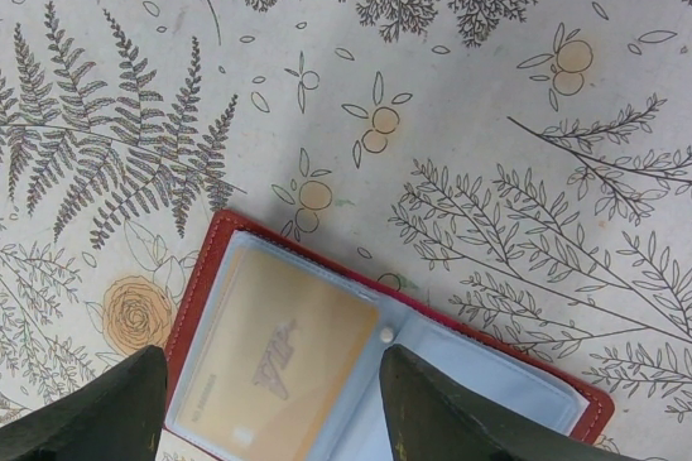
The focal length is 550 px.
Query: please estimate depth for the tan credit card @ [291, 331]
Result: I'd say 8.2 inches.
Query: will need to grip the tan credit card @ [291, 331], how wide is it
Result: 2.2 inches or so.
